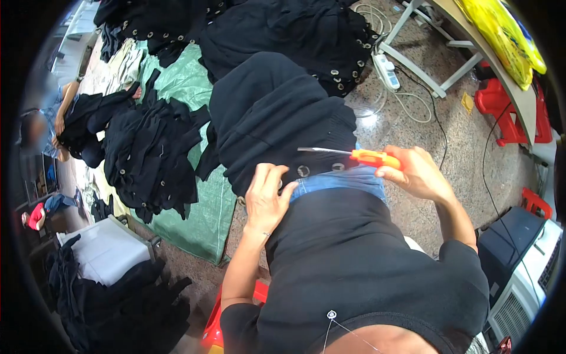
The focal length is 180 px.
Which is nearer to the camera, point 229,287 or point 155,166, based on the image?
point 229,287

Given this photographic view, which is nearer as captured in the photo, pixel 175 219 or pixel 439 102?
pixel 439 102

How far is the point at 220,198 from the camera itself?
846mm

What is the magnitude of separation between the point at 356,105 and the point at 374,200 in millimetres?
481

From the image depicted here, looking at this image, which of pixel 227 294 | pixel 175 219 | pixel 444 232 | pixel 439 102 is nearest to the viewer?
pixel 444 232

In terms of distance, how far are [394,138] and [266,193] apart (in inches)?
25.38

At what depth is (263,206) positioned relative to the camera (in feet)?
1.010

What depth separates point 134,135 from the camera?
559 mm

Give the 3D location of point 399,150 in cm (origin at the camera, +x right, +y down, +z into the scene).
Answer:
(17.0, -4.6, 24.5)

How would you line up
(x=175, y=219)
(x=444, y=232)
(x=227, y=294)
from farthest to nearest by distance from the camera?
(x=175, y=219) → (x=227, y=294) → (x=444, y=232)

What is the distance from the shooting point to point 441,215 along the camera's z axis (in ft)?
0.791

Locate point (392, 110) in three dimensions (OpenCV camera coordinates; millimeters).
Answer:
(428, -298, 643)

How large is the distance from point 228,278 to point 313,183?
271 millimetres

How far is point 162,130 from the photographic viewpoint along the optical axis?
0.630 meters

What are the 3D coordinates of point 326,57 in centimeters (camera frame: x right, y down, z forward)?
(12.8, -45.2, 54.9)

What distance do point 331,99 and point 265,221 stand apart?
270 millimetres

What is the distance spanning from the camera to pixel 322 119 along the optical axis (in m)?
0.339

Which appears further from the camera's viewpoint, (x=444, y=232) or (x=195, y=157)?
(x=195, y=157)

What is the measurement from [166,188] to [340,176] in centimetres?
77.3

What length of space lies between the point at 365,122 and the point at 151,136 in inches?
36.19

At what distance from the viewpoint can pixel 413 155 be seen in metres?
0.229

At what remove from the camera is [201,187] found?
0.842 m

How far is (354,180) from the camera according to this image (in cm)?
37.3
